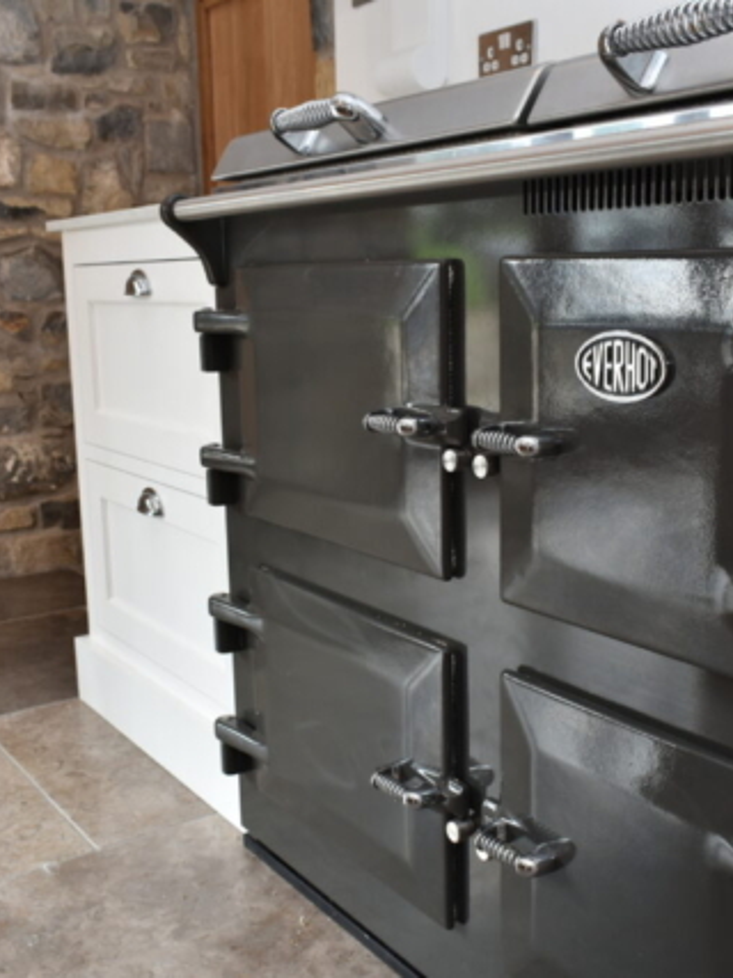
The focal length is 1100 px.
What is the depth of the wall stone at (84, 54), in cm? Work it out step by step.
Edge pixels: (52, 56), (116, 56)
Real size ≈ 17.4 cm
Size in pixels = 116 - 52 = 64 px
Distance = focal length * real size / size in pixels = 1100 * 17.4 / 64 = 299.1 cm
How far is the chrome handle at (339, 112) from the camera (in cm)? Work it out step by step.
Edge pixels: (272, 133), (382, 113)
Real size ≈ 12.0 cm
Size in pixels = sqrt((382 - 272)^2 + (133 - 113)^2) = 112 px
Distance = focal length * real size / size in pixels = 1100 * 12.0 / 112 = 117.9 cm
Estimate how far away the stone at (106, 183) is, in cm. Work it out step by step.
Edge pixels: (103, 160), (103, 212)
Real size ≈ 14.6 cm
Size in pixels = 212 - 160 = 52 px
Distance = focal length * real size / size in pixels = 1100 * 14.6 / 52 = 308.8 cm
